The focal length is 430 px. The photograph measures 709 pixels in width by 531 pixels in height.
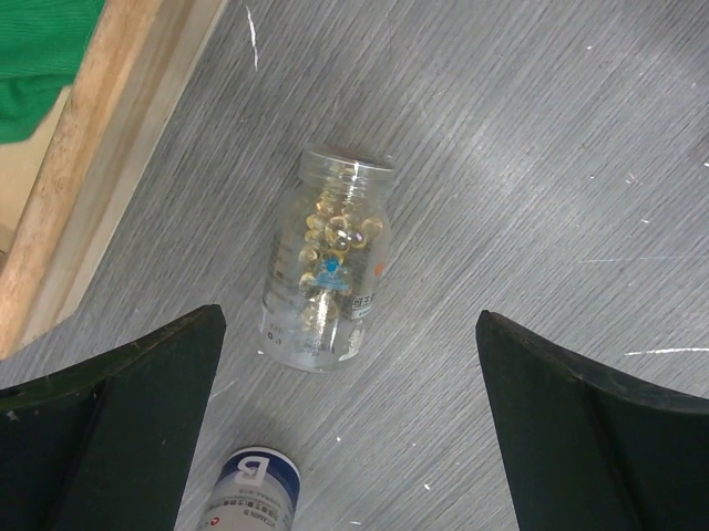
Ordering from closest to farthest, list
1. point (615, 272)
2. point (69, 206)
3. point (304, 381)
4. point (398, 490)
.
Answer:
1. point (69, 206)
2. point (615, 272)
3. point (304, 381)
4. point (398, 490)

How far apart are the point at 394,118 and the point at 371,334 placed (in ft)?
0.368

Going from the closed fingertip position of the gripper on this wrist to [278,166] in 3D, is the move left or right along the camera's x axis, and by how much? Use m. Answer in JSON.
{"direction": "left", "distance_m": 0.035}

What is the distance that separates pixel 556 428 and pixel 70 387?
0.096 m

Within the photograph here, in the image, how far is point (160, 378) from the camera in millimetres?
100

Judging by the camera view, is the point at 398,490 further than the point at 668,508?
Yes

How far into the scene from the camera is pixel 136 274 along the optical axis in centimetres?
23.4

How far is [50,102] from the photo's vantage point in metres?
0.196

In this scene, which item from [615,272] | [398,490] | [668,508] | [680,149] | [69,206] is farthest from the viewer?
[398,490]

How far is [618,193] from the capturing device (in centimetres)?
20.4

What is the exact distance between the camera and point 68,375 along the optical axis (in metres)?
0.085

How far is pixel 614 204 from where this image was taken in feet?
0.677

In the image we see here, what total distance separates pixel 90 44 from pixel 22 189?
104 mm

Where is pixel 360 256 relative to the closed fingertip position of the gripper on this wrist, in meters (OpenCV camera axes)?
(0.005, -0.022, 0.029)

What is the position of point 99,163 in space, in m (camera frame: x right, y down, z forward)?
(-0.101, -0.041, 0.170)

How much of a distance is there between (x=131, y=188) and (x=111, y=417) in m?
0.163

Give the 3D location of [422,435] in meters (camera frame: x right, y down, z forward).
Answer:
(0.040, 0.100, 0.258)

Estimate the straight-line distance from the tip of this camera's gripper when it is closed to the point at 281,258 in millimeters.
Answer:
46

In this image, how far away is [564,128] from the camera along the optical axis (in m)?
0.197

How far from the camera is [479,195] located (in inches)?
8.22

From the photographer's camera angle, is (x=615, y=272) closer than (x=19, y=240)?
No

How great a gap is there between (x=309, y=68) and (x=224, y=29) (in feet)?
0.135

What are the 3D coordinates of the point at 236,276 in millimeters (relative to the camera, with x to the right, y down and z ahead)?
(-63, 5, 231)

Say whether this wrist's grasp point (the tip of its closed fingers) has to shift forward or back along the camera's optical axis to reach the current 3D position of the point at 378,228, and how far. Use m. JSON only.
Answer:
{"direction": "forward", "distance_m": 0.034}

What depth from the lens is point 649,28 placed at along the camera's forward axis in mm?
181

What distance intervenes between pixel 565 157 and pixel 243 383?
0.685 ft

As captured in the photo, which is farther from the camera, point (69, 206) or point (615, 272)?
point (615, 272)
